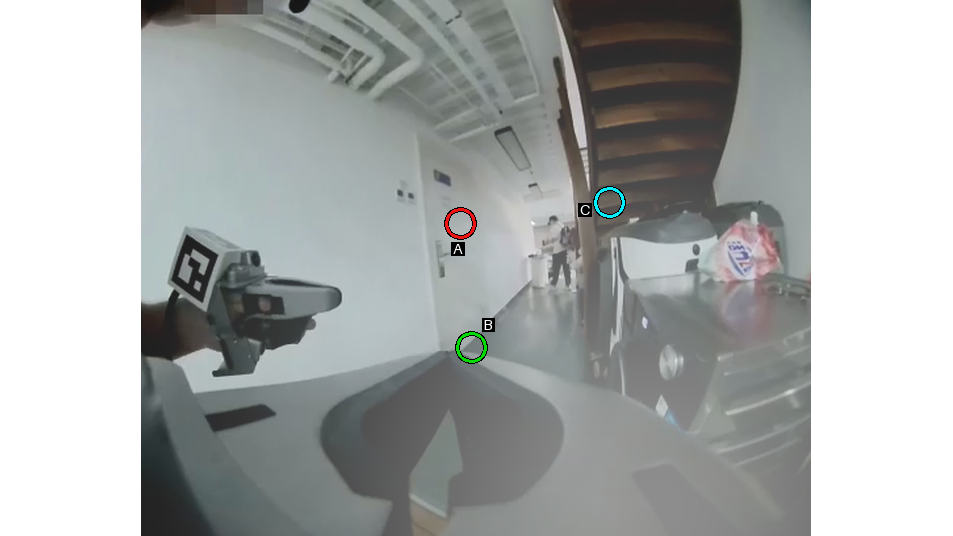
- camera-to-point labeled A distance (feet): 7
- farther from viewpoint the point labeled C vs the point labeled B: point labeled B
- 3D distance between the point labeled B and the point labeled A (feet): 4
